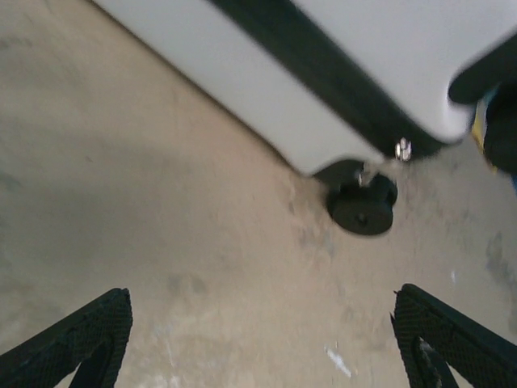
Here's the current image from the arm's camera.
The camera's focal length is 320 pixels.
Question: Would lining up on the black caster wheel @ (x=361, y=210) mean heading right? Return a boolean.
Answer: true

Question: How far does the arm still need to advance before the fingertips are even with the black caster wheel @ (x=361, y=210)? Report lengths in mm.
Answer: 187

